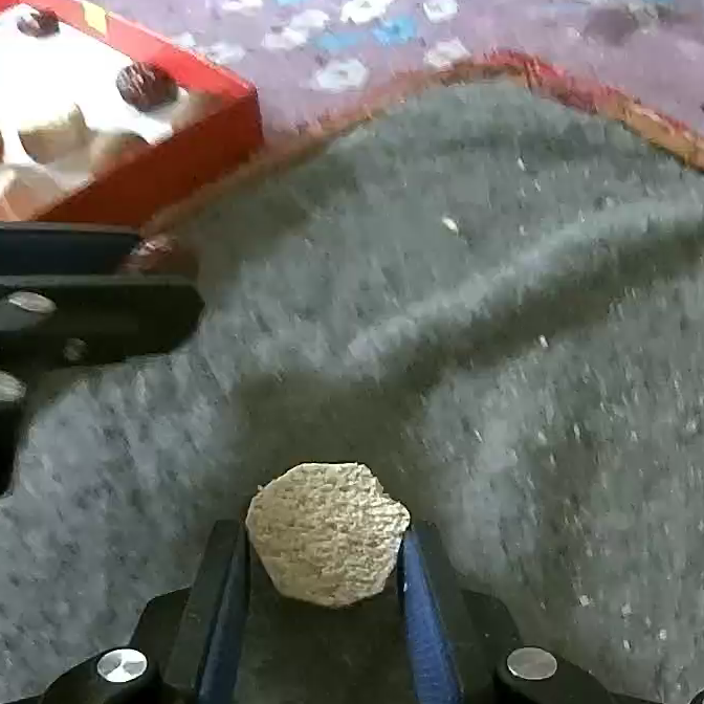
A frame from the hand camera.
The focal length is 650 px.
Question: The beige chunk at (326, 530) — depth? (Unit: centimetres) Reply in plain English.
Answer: From where the picture was taken, the beige chunk at (326, 530) is about 12.6 centimetres away.

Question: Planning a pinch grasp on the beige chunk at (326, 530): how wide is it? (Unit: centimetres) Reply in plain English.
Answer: A gripper closing on the beige chunk at (326, 530) needs an opening of about 2.9 centimetres.

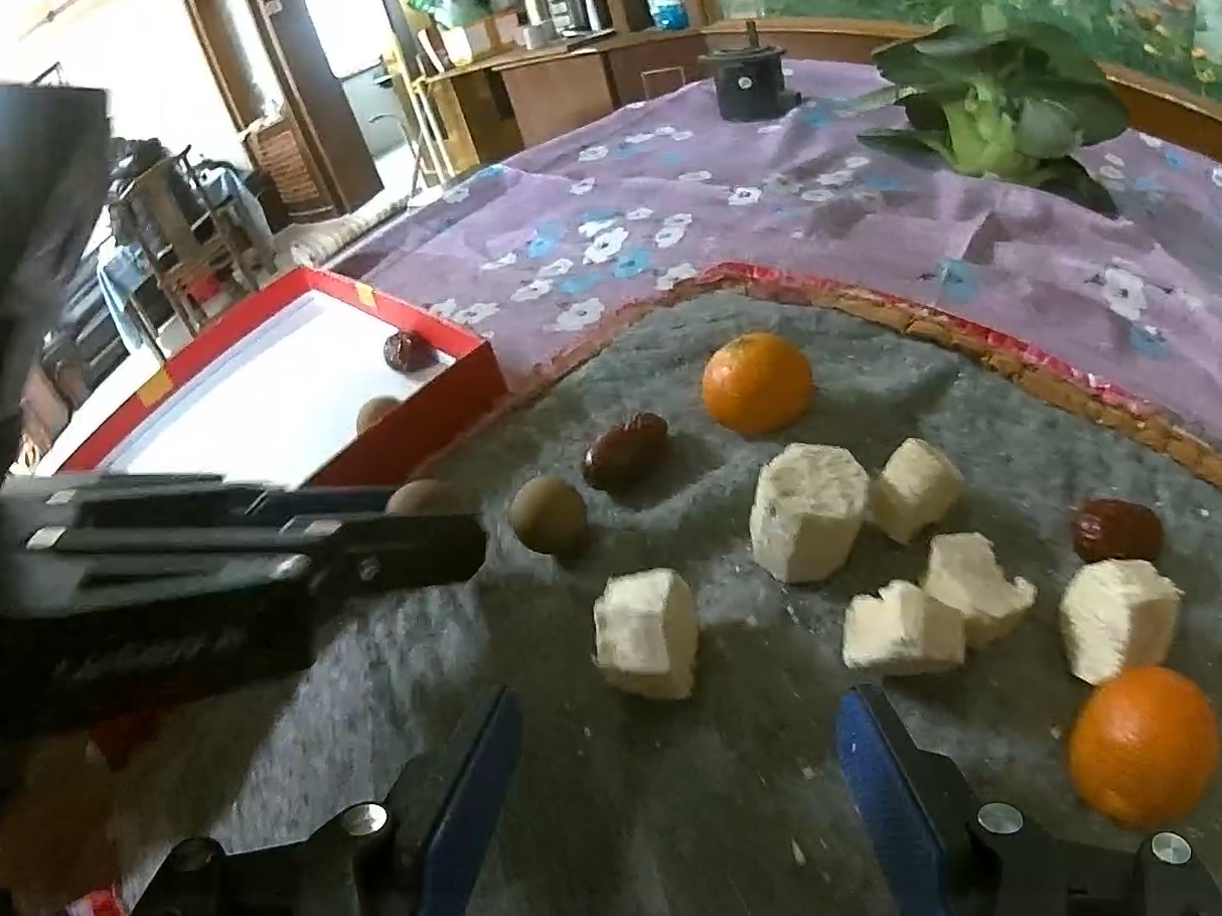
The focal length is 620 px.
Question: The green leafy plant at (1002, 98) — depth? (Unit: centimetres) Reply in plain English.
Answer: From where the picture was taken, the green leafy plant at (1002, 98) is about 24.1 centimetres away.

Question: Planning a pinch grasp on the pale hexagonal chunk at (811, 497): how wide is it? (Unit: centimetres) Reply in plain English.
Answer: A gripper closing on the pale hexagonal chunk at (811, 497) needs an opening of about 2.6 centimetres.

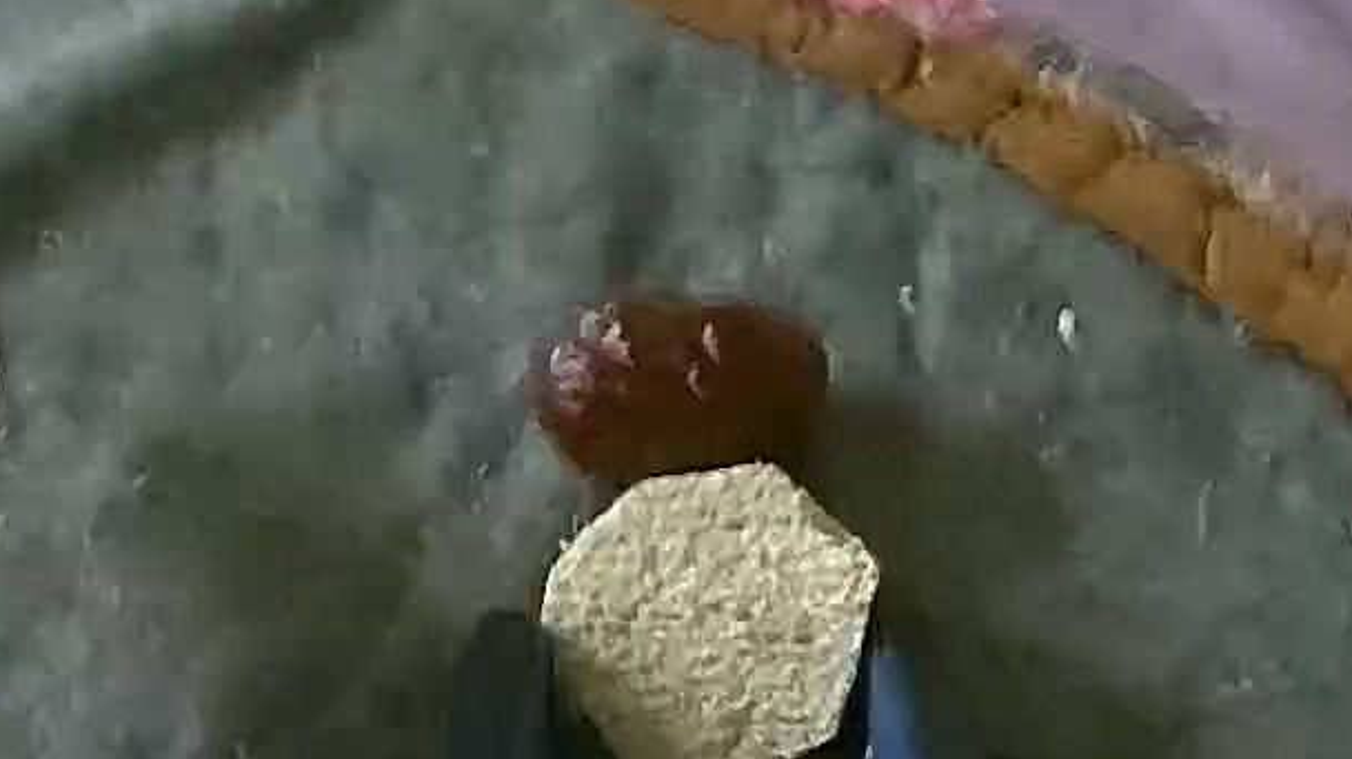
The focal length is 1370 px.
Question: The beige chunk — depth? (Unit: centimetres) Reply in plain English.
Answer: From where the picture was taken, the beige chunk is about 11.6 centimetres away.

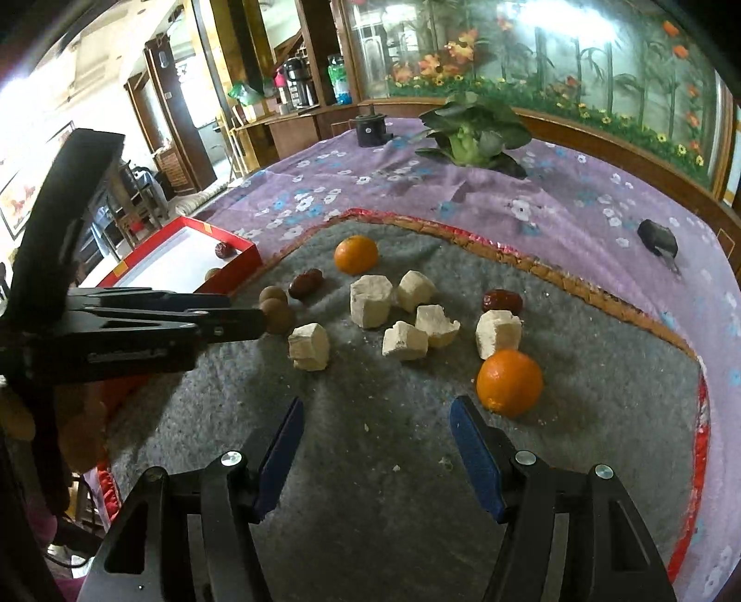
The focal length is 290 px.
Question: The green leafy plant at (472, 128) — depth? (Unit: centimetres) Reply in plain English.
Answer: From where the picture was taken, the green leafy plant at (472, 128) is about 29.1 centimetres away.

